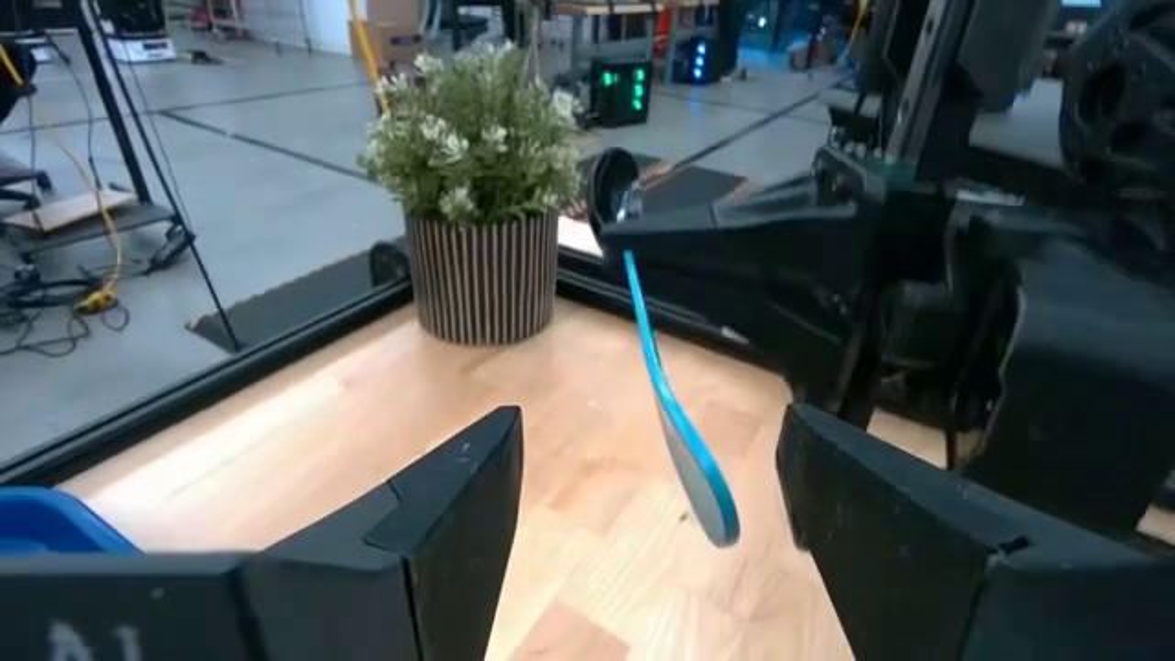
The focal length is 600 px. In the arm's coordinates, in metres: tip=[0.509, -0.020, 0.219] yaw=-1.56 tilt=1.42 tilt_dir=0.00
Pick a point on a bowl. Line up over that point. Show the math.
Bowl: at (52, 524)
Going straight down, the gripper lands: below the image
Offset right in the image ≈ -0.293 m
Offset up in the image ≈ 0.148 m
Image right, in the arm's axes = (cos(yaw), sin(yaw)) = (cos(-1.56), sin(-1.56)) = (0.011, -1.000)
Image up, in the arm's axes = (-sin(yaw), cos(yaw)) = (1.000, 0.011)
Move = offset right × image right + offset up × image up = -0.293 × (0.011, -1.000) + 0.148 × (1.000, 0.011) = (0.145, 0.295) m
Target = tip + move = (0.509, -0.020) + (0.145, 0.295) = (0.654, 0.275) m
Length of the move = √(0.145² + 0.295²) = 0.329 m
Lined up before moving (within 0.02 m)? 0.329 ≥ 0.02, so no
